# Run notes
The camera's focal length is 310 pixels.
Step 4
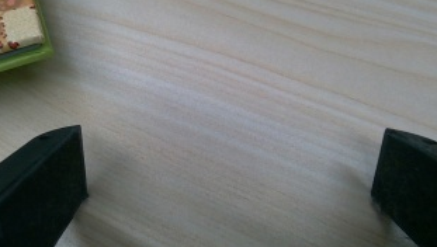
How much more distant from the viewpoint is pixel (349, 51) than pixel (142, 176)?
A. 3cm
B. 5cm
A
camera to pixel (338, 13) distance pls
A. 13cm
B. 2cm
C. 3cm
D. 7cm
A
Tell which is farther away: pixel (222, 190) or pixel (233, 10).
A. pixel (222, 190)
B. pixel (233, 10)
B
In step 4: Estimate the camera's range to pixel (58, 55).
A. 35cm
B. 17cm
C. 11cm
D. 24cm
C
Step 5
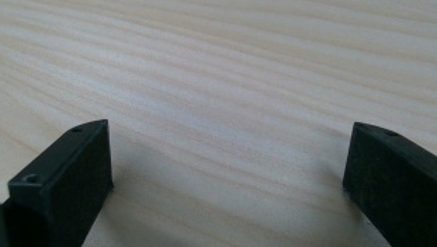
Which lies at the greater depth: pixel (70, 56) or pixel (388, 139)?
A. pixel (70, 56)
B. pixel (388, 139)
A
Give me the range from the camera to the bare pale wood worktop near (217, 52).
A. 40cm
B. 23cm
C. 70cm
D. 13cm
D
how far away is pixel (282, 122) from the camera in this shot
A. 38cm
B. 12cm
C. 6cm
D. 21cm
B
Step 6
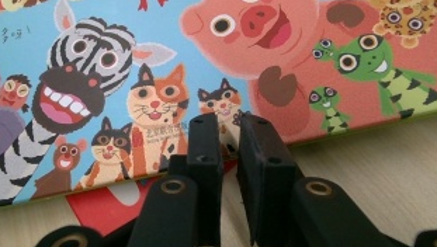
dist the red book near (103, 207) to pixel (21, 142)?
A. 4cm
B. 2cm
A
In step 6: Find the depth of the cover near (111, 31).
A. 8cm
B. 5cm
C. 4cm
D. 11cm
D
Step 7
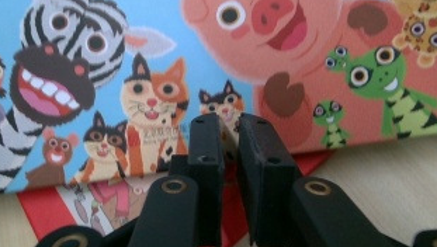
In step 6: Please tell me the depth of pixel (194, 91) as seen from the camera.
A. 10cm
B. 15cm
A
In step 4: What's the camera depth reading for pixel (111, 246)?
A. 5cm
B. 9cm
B
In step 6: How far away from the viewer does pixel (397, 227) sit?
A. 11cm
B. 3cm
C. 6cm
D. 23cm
A
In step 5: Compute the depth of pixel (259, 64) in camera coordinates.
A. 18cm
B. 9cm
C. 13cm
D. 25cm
C
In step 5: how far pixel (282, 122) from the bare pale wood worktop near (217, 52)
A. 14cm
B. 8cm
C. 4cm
C
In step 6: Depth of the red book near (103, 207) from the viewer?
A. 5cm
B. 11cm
B
